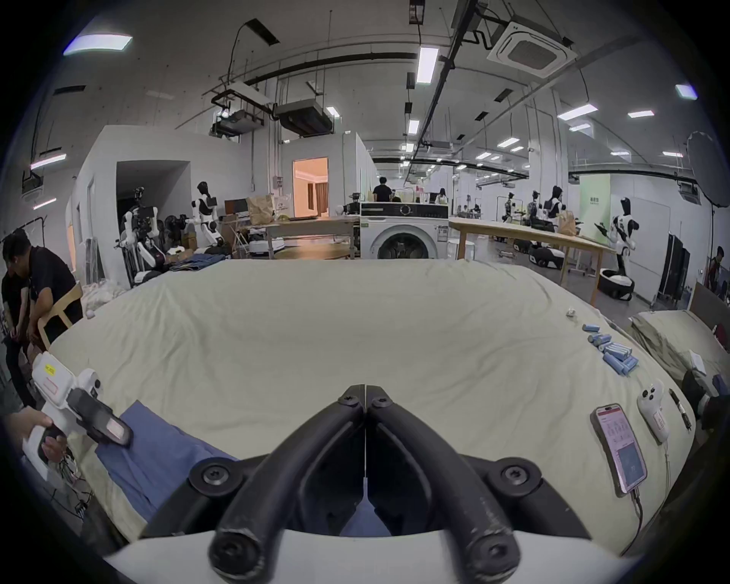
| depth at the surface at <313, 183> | 20.5 feet |
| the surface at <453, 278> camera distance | 2.3 feet |
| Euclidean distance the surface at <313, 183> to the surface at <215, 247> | 14.1 feet |
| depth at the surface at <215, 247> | 10.1 feet |
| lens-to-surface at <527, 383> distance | 0.9 feet |
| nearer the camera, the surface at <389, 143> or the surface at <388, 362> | The surface at <388, 362> |
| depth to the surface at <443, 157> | 22.2 feet |
